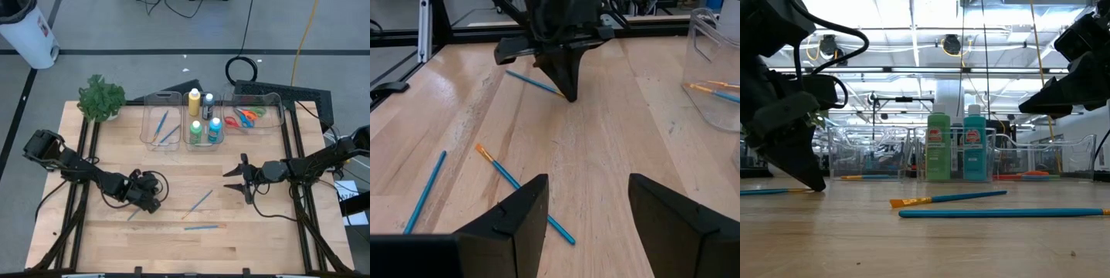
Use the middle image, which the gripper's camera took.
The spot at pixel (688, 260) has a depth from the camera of 6cm.
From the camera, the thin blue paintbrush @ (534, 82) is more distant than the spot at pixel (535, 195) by 35cm.
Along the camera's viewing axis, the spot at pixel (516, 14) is 57cm out.
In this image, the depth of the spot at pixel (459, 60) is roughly 54cm.
